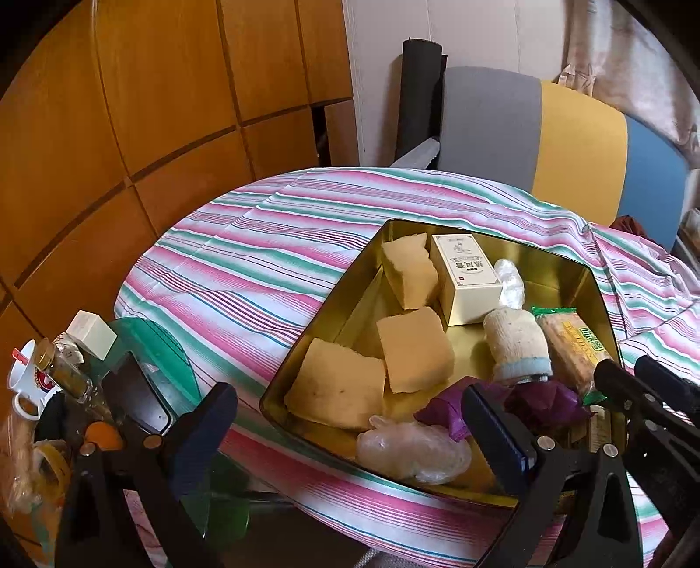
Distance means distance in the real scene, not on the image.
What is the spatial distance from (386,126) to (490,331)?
4.320ft

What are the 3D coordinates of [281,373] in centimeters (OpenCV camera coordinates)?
(-4.7, 4.8, 18.5)

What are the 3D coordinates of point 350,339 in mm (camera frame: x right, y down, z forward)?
(3, 33, 262)

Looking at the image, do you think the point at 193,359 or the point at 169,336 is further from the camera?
the point at 169,336

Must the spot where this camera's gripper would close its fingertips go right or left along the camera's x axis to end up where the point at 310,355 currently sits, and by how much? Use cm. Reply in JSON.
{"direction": "left", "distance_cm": 2.9}

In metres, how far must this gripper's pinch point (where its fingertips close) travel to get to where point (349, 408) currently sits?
0.06

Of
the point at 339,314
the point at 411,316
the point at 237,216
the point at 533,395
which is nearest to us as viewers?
the point at 533,395

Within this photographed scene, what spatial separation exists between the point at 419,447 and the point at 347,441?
2.83 inches

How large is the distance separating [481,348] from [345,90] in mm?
1329

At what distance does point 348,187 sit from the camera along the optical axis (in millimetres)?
514

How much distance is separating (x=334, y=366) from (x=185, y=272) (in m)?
0.33

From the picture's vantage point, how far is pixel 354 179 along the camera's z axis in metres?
0.53

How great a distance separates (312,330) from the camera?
21.4 cm

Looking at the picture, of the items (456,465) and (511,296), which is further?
(511,296)

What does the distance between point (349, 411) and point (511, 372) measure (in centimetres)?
12.9

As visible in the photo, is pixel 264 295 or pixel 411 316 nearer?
pixel 411 316

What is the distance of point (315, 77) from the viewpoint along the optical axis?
79.6 cm

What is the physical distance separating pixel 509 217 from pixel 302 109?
0.88m

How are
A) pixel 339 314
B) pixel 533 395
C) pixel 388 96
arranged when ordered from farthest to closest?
pixel 388 96
pixel 339 314
pixel 533 395

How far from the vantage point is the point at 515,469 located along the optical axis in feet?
0.19

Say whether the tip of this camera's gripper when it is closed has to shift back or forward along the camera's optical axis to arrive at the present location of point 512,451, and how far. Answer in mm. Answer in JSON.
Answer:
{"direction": "back", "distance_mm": 68}

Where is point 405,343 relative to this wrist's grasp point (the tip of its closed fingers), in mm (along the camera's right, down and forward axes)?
(46, -5, 76)

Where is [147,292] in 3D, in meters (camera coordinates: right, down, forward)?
(-0.341, -0.022, 0.364)

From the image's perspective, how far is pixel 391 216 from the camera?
1.384ft

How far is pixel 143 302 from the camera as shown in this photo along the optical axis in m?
0.35

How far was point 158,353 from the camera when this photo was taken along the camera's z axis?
279 mm

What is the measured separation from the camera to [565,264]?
243 mm
